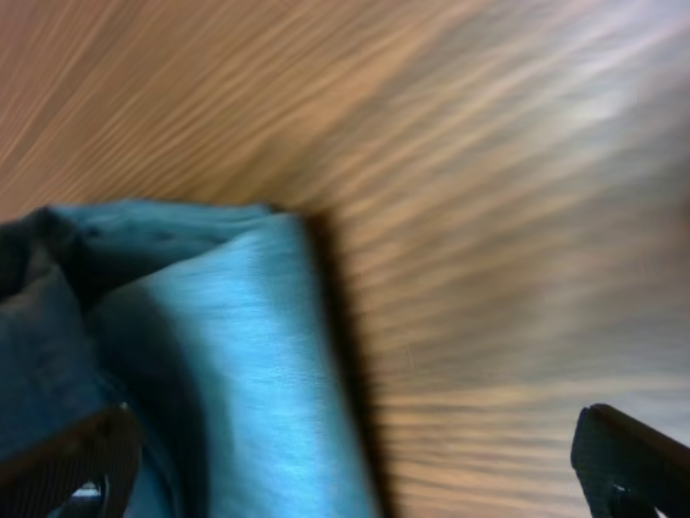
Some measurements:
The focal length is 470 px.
[INFO] fingertip-to-denim near [135, 301] lateral offset: 104mm left
[INFO] remaining TCP advance to the denim near [135, 301]: 117mm
